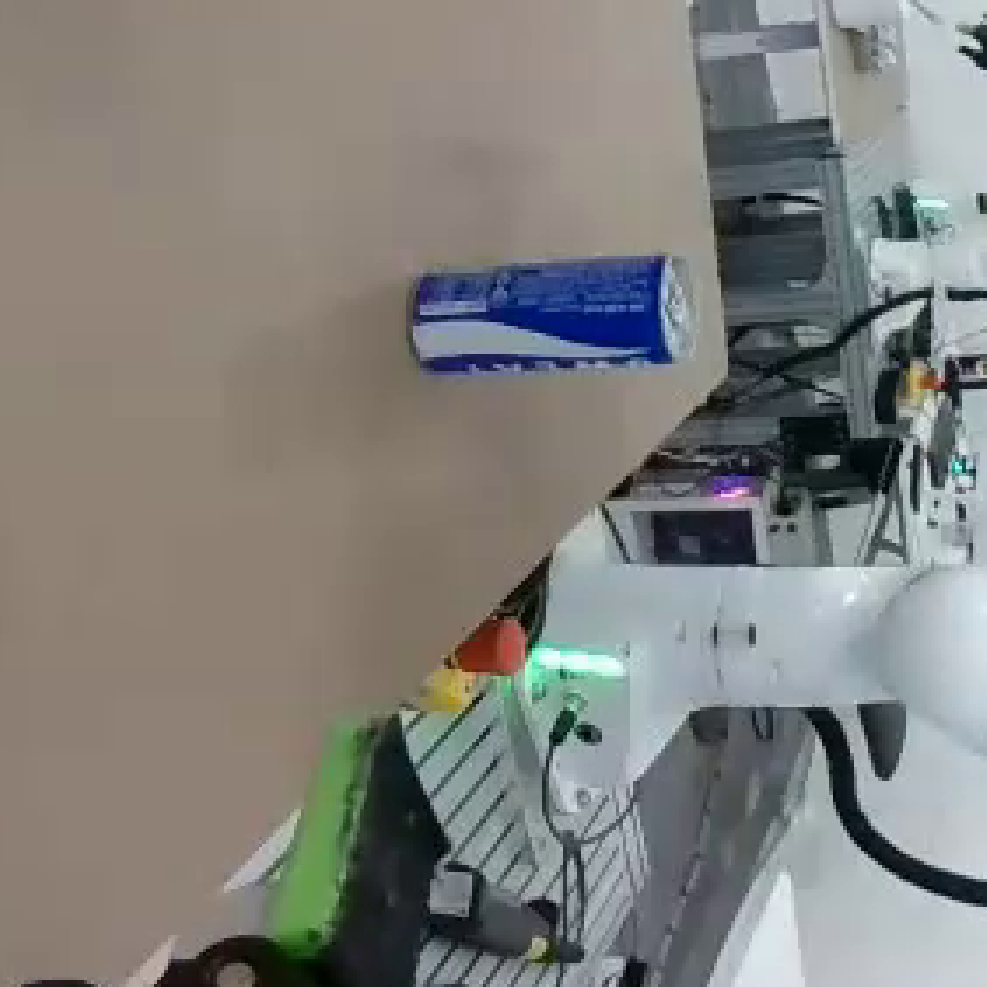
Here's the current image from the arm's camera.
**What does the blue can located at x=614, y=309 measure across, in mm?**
Around 49 millimeters, I'd say.

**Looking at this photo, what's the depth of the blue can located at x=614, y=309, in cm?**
Roughly 57.6 centimeters from the viewpoint.

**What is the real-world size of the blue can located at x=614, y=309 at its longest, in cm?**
Probably 13.7 centimeters.

